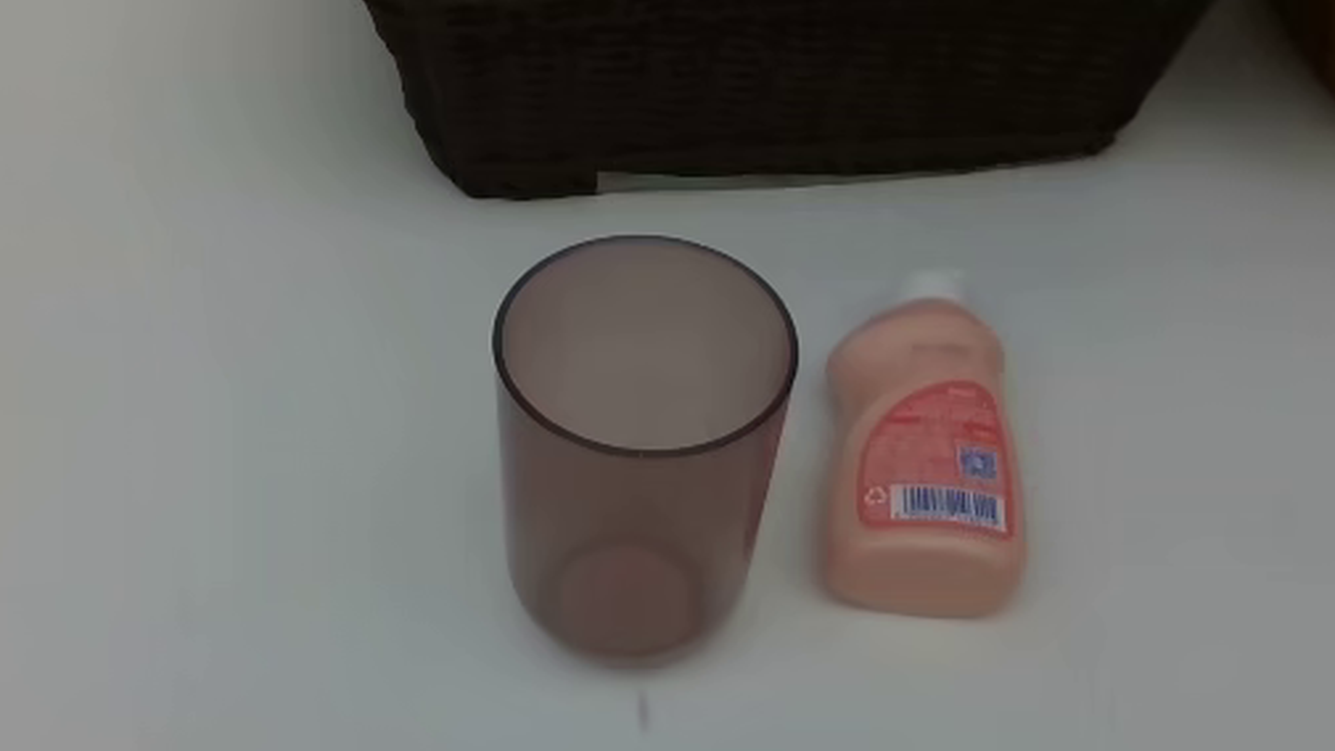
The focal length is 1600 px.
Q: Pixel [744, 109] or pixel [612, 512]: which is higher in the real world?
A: Pixel [612, 512]
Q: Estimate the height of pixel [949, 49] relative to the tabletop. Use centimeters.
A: ~5.9 cm
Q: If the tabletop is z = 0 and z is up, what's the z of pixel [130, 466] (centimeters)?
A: ~0.0 cm
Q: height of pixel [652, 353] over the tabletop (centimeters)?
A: ~8.3 cm
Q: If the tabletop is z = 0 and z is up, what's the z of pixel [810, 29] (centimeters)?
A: ~7.0 cm
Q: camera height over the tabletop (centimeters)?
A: ~35.5 cm
